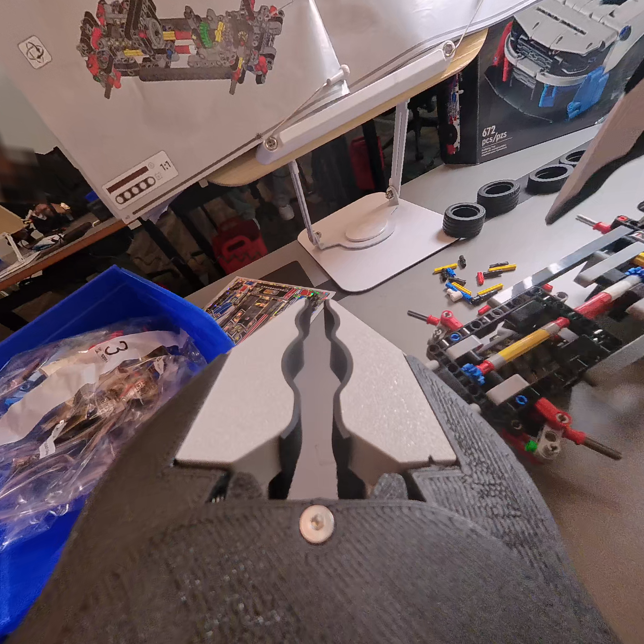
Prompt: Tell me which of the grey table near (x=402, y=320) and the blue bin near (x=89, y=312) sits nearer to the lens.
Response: That's the grey table.

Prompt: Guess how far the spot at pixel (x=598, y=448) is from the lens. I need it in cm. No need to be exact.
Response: That's 15 cm.

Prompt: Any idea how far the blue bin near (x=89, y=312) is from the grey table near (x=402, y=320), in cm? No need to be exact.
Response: I'd say 40 cm.

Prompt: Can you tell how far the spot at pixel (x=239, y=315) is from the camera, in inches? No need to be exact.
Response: Looks like 15 in.

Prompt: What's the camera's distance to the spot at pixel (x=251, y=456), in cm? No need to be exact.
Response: Depth: 6 cm.

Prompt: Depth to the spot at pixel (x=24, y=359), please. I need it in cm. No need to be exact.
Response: The depth is 29 cm.

